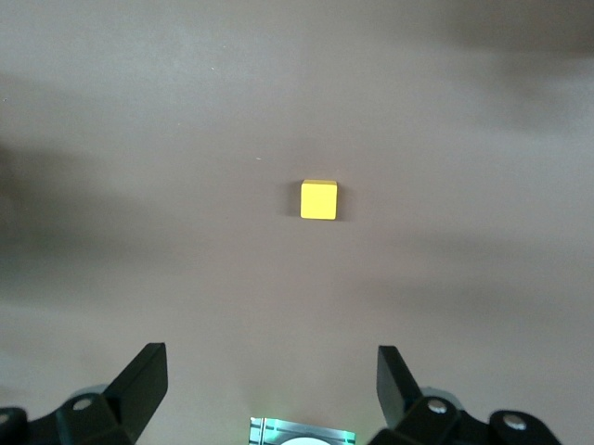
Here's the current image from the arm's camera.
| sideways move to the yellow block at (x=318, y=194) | 0.042 m to the right. |
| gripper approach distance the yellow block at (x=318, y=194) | 0.360 m. |
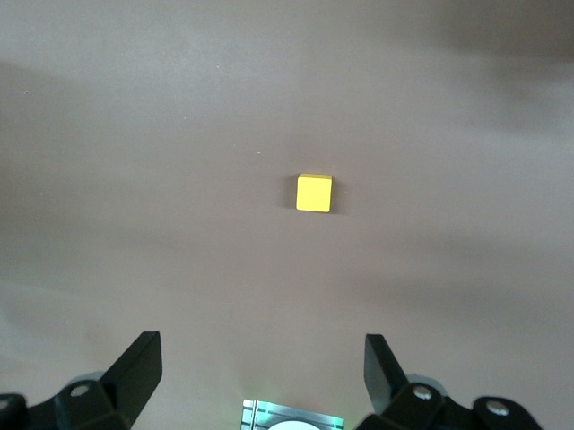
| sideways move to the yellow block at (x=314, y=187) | 0.052 m to the right. |
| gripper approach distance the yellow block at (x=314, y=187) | 0.367 m. |
